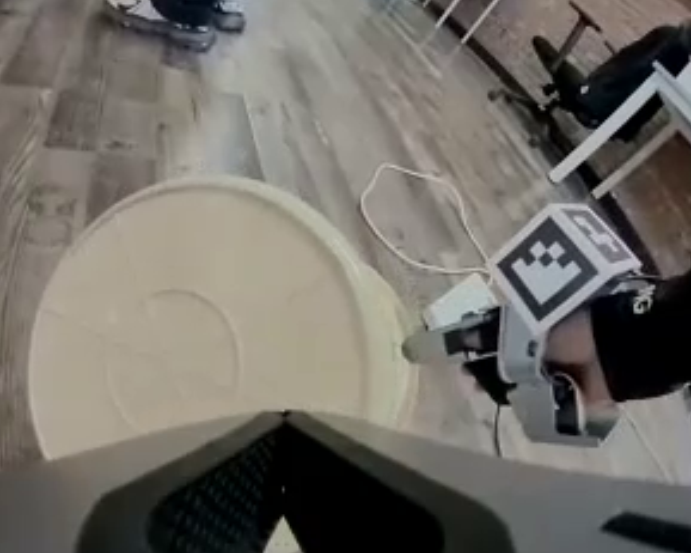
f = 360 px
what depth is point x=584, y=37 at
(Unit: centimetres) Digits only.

211.2

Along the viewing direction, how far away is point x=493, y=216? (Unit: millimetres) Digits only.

1111

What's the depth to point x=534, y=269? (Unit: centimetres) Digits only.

24.2

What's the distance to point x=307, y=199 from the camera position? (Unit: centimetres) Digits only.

67.9

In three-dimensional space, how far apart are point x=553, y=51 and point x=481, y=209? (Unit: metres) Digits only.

1.533

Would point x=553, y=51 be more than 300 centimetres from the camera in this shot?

no

